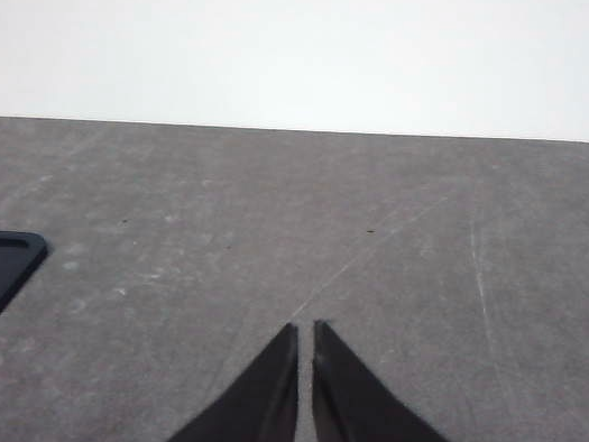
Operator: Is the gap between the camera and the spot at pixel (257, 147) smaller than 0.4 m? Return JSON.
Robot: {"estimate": false}
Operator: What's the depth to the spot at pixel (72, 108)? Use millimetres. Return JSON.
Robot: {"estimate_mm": 719}
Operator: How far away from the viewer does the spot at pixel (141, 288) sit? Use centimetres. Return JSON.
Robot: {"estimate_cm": 37.8}
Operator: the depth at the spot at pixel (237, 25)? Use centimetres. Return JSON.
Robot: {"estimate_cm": 66.2}
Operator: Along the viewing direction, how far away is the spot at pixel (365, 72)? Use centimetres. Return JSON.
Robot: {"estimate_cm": 68.7}
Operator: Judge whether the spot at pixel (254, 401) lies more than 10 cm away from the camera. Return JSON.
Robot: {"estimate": false}
